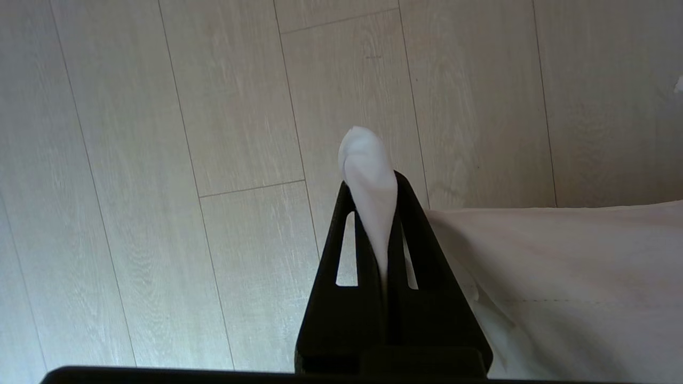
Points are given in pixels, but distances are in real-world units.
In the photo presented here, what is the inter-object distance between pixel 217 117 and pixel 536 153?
0.524 meters

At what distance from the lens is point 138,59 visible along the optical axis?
60.1 cm

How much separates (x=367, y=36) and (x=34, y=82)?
2.034 feet

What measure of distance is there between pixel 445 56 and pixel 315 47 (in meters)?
0.208

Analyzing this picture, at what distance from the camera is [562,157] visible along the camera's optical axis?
522 mm

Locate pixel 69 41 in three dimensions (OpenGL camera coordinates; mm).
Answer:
(-490, 281, -614)

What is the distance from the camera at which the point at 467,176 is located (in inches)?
21.82

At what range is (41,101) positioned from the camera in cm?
63.9

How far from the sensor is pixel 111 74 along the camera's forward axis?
24.09 inches

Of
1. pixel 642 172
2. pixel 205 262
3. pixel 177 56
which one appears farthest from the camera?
pixel 205 262

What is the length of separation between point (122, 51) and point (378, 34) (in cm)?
44.7

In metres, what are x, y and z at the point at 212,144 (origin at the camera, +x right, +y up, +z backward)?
(-0.228, 0.092, -0.607)

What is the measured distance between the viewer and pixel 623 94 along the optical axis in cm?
49.7

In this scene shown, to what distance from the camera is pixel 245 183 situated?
2.004 feet

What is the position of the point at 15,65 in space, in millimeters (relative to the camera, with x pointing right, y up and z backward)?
(-605, 245, -636)

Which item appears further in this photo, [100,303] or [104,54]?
[100,303]

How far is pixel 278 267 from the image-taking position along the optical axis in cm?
62.7

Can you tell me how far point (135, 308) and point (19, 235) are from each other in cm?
28.1

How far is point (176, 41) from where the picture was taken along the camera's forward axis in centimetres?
58.7

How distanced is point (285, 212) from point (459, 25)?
411 mm

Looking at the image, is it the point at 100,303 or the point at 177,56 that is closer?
the point at 177,56

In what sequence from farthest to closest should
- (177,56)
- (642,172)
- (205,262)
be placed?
1. (205,262)
2. (177,56)
3. (642,172)

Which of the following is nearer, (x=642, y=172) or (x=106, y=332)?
(x=642, y=172)
